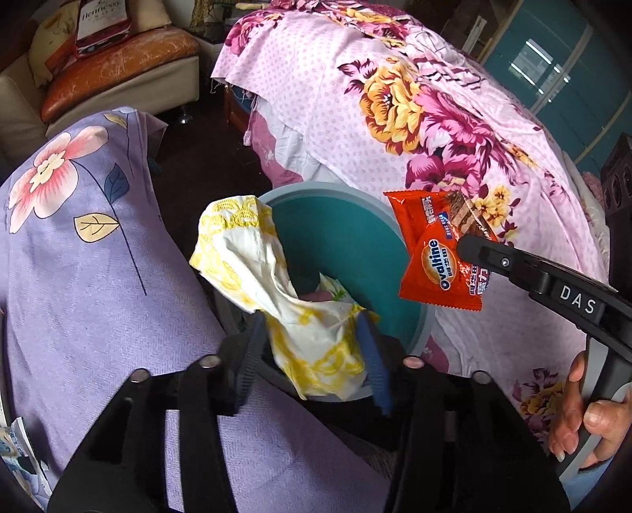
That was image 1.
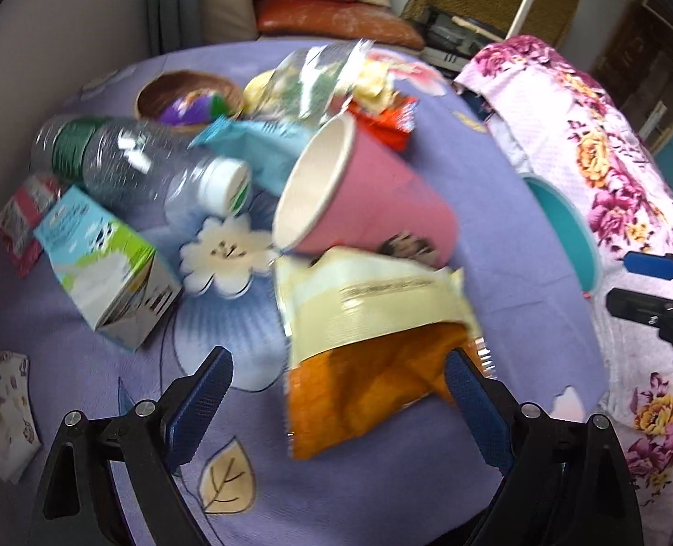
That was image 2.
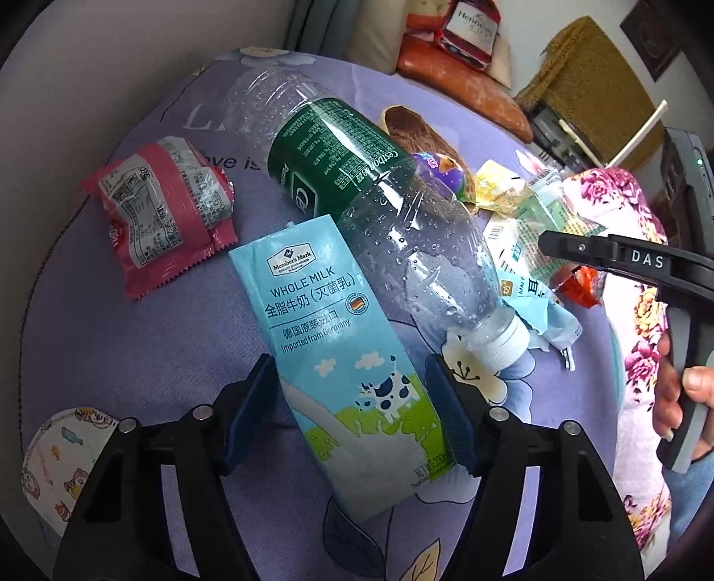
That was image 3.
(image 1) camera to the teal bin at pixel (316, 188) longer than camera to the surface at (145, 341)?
Yes
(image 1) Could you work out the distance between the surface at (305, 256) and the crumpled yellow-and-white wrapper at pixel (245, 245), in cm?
27.1
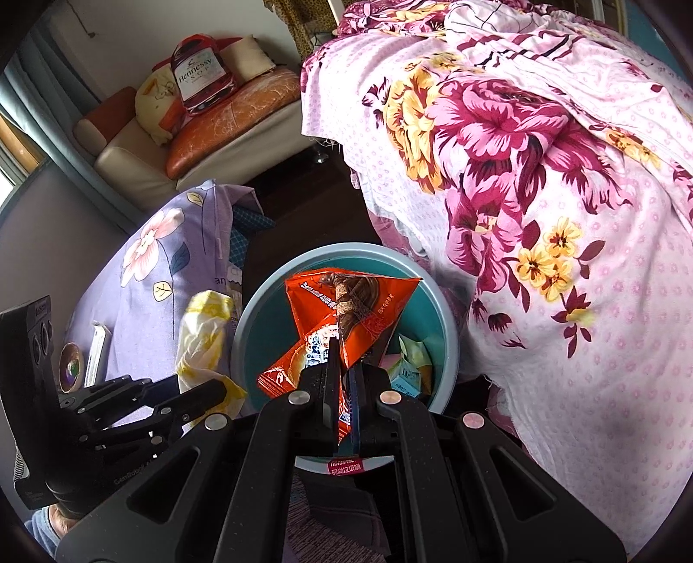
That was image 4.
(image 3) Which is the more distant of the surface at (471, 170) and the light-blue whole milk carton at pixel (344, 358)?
surface at (471, 170)
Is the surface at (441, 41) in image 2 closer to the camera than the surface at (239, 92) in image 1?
No
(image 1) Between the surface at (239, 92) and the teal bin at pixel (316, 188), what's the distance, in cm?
38.8
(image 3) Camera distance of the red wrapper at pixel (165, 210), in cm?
10.8
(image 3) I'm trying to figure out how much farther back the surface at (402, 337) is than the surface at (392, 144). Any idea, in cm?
3.3
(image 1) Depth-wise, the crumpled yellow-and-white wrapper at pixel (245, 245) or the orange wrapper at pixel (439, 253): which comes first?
crumpled yellow-and-white wrapper
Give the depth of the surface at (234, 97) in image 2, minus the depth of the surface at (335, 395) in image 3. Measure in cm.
12.6
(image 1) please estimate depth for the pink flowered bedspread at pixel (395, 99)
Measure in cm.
23.4
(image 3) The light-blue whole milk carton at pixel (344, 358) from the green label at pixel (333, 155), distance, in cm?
8.2
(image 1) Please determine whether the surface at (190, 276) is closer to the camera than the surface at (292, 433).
No
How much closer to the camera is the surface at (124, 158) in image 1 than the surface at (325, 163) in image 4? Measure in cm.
94.2
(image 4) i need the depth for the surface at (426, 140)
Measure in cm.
18.9
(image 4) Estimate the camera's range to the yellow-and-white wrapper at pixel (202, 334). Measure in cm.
17.4
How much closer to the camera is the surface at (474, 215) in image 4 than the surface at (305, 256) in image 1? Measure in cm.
20.9
